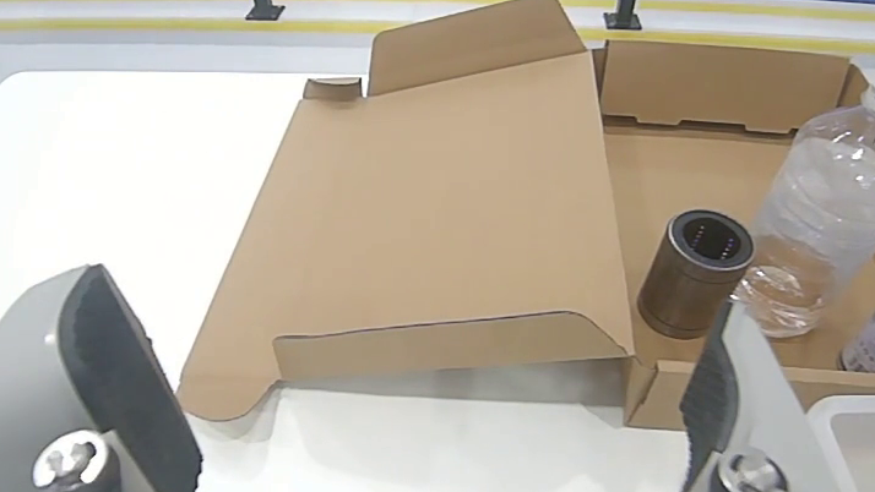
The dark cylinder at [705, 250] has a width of 2 inches.
